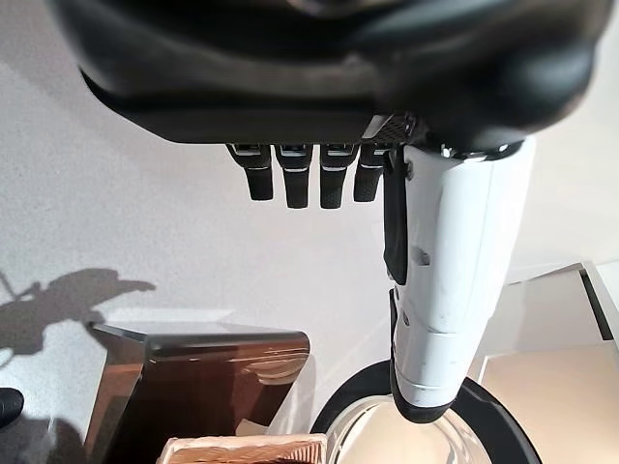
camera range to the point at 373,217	155.9cm
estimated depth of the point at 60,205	62.6cm
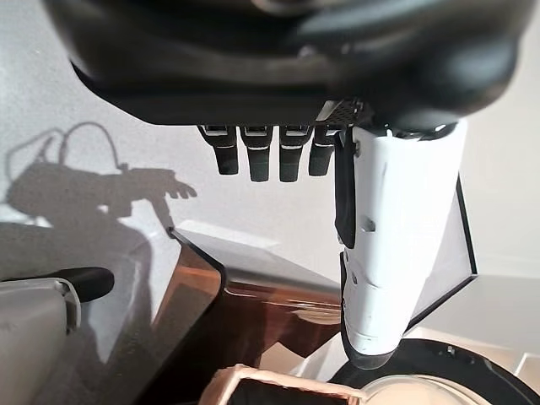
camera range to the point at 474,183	147.4cm
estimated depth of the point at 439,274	132.2cm
